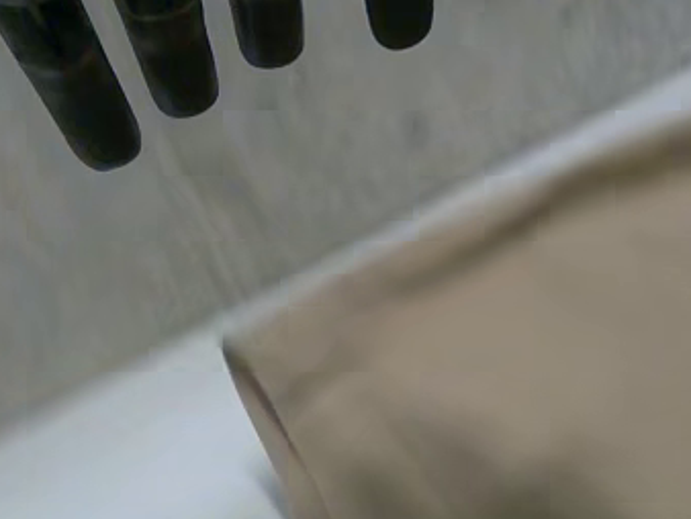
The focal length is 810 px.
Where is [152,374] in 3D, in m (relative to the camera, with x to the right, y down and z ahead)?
(-0.145, 0.088, 0.615)

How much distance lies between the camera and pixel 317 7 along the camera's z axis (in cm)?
69.2

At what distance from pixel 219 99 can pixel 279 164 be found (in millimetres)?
69

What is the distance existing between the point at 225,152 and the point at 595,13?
0.40 metres

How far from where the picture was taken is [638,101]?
81.8 centimetres

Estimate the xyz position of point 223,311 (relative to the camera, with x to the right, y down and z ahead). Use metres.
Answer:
(-0.099, 0.044, 0.674)

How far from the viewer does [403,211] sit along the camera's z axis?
733mm

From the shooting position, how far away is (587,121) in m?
0.81

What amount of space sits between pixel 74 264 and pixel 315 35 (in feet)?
0.88

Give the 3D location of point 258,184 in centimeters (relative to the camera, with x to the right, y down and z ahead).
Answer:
(-7.0, -6.0, 68.0)

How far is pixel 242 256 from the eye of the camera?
67.8cm

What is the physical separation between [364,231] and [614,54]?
1.086ft

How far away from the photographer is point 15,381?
0.61 metres

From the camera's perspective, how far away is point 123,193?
0.64m

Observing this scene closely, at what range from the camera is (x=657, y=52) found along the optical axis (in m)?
0.84

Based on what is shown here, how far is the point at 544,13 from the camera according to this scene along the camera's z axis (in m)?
0.78

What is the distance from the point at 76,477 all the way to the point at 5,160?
0.24m

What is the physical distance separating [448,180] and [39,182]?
34.5 cm
